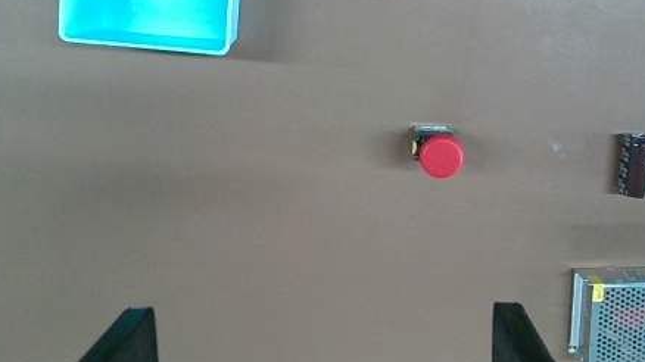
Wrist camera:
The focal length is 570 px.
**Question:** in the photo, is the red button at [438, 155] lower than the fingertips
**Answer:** No.

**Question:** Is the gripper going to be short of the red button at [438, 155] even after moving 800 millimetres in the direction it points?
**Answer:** No.

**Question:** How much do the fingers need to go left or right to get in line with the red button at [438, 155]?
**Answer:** 0.075 metres to the right.

